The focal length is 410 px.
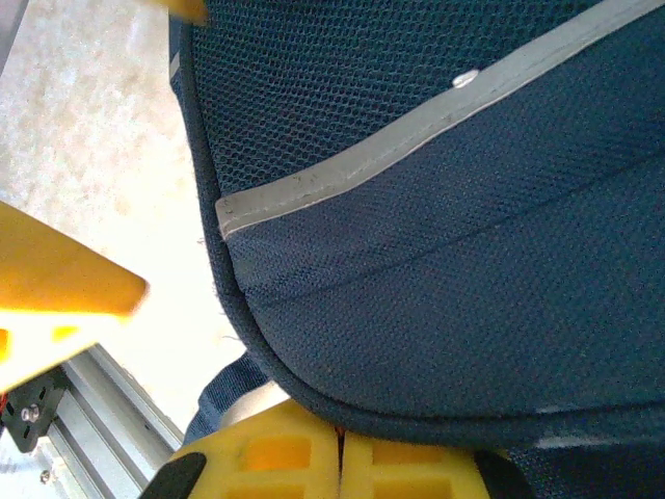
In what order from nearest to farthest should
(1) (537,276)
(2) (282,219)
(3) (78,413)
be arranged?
(1) (537,276) < (2) (282,219) < (3) (78,413)

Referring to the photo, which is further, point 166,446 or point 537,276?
point 166,446

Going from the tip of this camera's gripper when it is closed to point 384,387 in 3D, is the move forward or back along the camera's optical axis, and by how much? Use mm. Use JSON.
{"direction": "back", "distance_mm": 27}

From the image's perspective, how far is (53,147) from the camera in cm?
38.9

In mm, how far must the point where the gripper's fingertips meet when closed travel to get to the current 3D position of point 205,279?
186

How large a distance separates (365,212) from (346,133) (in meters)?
0.017

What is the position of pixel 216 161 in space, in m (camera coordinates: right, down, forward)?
(-0.027, -0.021, 0.093)

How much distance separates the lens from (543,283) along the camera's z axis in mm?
61

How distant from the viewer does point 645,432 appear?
1.96 inches

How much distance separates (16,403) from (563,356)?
1.377 feet

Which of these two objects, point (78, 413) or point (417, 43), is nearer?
point (417, 43)

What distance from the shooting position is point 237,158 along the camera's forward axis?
3.57 inches

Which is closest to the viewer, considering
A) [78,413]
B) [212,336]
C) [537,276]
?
[537,276]

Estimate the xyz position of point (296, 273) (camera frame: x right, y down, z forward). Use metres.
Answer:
(-0.007, 0.004, 0.080)

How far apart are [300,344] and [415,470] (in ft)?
0.093

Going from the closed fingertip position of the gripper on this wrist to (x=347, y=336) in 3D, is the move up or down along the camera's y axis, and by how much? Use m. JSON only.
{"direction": "up", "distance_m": 0.021}

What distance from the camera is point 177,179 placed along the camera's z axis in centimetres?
28.9

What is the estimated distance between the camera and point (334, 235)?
0.256 ft

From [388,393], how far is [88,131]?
39.4cm

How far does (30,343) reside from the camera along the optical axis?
87mm

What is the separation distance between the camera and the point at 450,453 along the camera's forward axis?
0.063 meters

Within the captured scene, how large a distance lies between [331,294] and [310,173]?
25mm

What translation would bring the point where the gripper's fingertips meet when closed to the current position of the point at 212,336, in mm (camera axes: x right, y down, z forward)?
(-74, 15, 155)

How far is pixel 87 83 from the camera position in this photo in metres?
0.375

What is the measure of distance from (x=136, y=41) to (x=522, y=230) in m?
0.385

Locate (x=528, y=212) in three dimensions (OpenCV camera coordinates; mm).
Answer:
(32, -7, 66)
